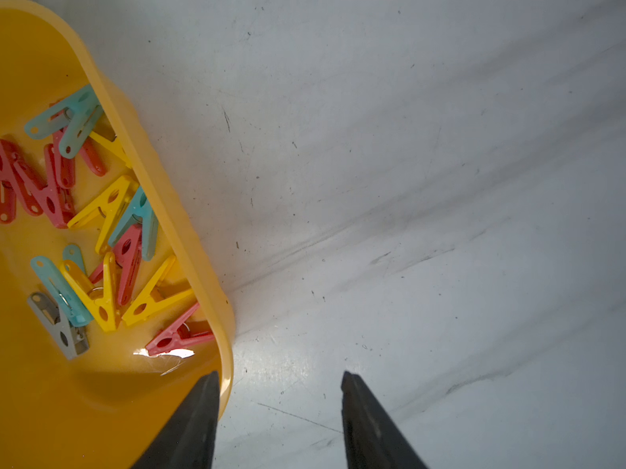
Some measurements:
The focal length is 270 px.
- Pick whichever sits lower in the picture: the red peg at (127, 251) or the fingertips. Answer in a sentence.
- In the picture, the fingertips appear lower than the red peg at (127, 251).
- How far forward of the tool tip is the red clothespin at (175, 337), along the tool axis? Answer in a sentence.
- Projected onto the approach axis, the distance from the fingertips to the red clothespin at (175, 337) comes to 3.1 inches.
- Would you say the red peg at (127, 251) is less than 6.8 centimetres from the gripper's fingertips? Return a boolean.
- False
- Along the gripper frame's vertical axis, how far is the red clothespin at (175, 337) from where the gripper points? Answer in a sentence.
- The TCP, moving up or down in the tool frame to center on the red clothespin at (175, 337), needs to go 2.3 inches down.
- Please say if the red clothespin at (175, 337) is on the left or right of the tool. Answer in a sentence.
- To grasp the red clothespin at (175, 337), the jaws have to slide left.
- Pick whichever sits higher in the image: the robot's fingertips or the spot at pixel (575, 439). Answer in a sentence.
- The robot's fingertips are higher in the image.
